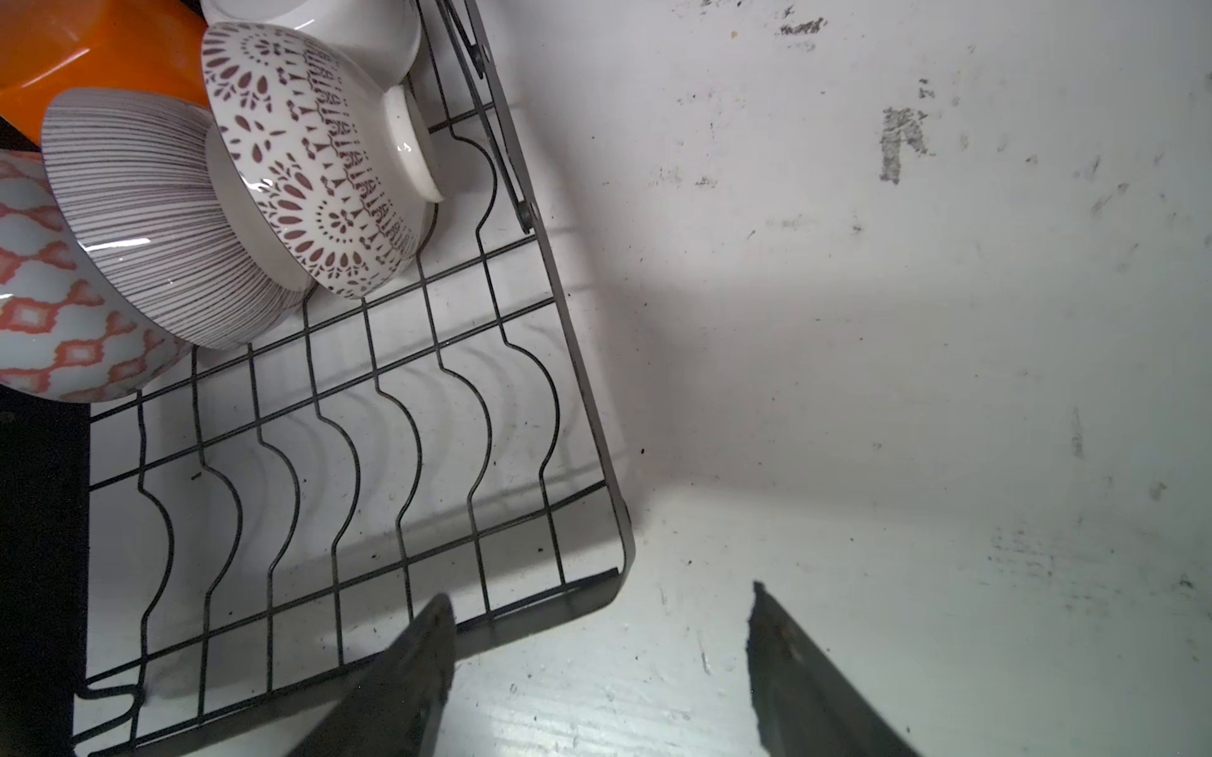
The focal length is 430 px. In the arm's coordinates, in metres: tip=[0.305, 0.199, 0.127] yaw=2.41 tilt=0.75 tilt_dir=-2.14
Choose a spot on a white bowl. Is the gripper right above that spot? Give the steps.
White bowl: at (326, 143)
Where the gripper would land: (635, 552)
Gap right in the picture ≈ -0.106 m
Gap up in the picture ≈ 0.148 m
Picture right, in the arm's axes = (cos(yaw), sin(yaw)) = (cos(2.41), sin(2.41)) = (-0.744, 0.668)
Picture up, in the arm's axes = (-sin(yaw), cos(yaw)) = (-0.668, -0.744)
Move = gap right * picture right + gap up * picture up = -0.106 * (-0.744, 0.668) + 0.148 * (-0.668, -0.744) = (-0.020, -0.181) m
New position = tip + move = (0.305, 0.199) + (-0.020, -0.181) = (0.285, 0.018) m
Length of the move = sqrt((-0.020)^2 + (-0.181)^2) = 0.182 m
Lined up (within 0.02 m)? 0.182 >= 0.02, so no
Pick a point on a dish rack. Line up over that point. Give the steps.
Dish rack: at (355, 466)
Where the gripper would land: (635, 552)
Gap right in the picture ≈ -0.147 m
Gap up in the picture ≈ 0.040 m
Picture right, in the arm's axes = (cos(yaw), sin(yaw)) = (cos(2.41), sin(2.41)) = (-0.744, 0.668)
Picture up, in the arm's axes = (-sin(yaw), cos(yaw)) = (-0.668, -0.744)
Move = gap right * picture right + gap up * picture up = -0.147 * (-0.744, 0.668) + 0.040 * (-0.668, -0.744) = (0.083, -0.128) m
New position = tip + move = (0.305, 0.199) + (0.083, -0.128) = (0.388, 0.071) m
Length of the move = sqrt(0.083^2 + (-0.128)^2) = 0.153 m
Lined up to begin with (within 0.02 m)? 0.153 >= 0.02, so no
